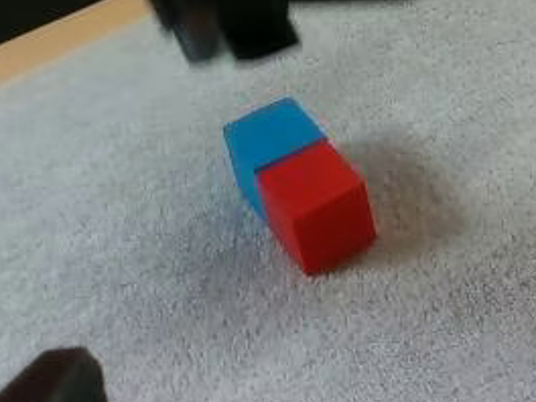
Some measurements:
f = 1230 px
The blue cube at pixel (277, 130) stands 4.2 cm high.
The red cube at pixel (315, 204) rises 4.1 cm from the tabletop.
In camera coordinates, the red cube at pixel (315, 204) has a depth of 56.5 cm.
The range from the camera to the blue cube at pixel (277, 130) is 60.8 cm.
